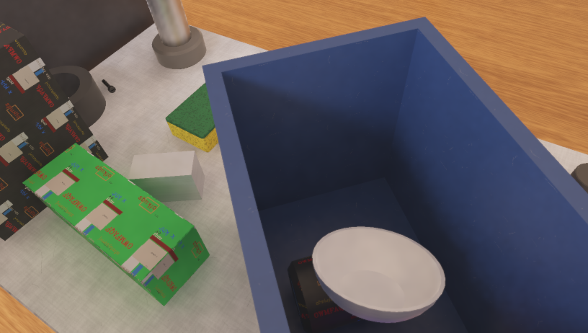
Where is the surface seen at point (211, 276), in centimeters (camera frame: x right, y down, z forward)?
(-9.4, 12.5, 43.6)

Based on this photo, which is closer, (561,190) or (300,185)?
(561,190)

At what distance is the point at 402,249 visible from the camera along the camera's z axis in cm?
35.1

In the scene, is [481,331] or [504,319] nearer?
[504,319]

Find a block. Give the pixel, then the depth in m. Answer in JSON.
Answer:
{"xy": [168, 176], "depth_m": 0.459}

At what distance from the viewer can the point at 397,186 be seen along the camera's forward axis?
46.8 centimetres

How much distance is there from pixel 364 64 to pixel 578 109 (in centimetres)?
150.0

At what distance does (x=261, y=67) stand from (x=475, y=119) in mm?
170

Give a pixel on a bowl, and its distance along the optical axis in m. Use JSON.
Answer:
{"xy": [377, 274], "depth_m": 0.348}

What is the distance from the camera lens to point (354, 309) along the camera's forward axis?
0.906ft

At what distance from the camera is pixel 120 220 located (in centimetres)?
40.4

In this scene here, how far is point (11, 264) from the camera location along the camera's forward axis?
459 mm

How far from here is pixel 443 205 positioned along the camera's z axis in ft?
1.205

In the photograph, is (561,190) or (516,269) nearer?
(561,190)

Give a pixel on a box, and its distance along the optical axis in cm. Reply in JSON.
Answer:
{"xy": [121, 221], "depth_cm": 40.3}

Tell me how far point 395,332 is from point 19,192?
0.463 meters

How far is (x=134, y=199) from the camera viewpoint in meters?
0.419

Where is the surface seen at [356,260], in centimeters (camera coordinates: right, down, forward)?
(5.8, 8.7, 35.6)

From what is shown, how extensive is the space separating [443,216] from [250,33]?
1.690 meters

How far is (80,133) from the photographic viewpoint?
0.500 meters
